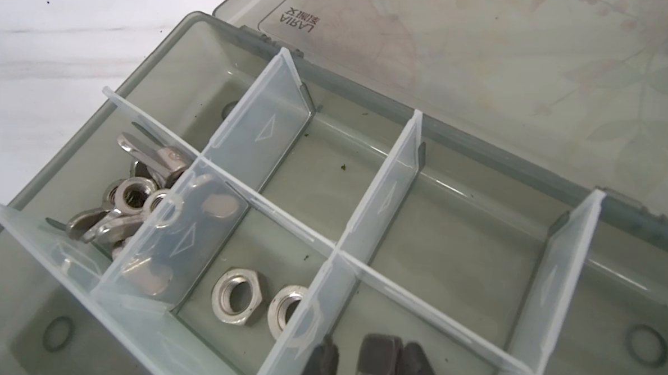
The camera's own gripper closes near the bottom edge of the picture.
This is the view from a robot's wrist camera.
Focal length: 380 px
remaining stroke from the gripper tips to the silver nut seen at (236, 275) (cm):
7.6
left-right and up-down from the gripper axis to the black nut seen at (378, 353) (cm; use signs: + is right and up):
+0.5, +0.1
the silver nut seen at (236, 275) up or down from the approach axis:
down
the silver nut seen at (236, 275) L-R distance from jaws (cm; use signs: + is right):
-5.9
